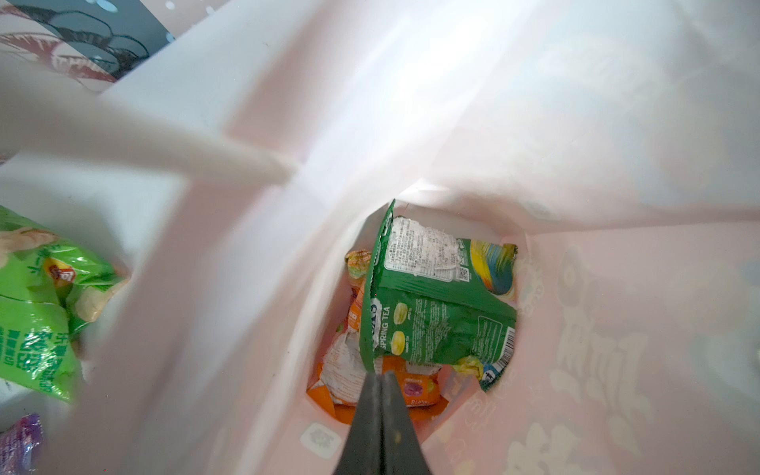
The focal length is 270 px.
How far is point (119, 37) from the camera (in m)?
0.31
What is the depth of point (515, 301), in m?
0.23
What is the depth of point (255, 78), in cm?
32.2
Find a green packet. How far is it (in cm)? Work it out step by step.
Location: (439, 291)
Edges: (365, 283), (513, 308)
Apparent span = sqrt((513 - 365)^2 + (308 - 283)^2) = 150 px
True span: about 12.7 cm
Depth = focal length * true span / apparent span = 270 * 12.7 / 150 = 22.9 cm
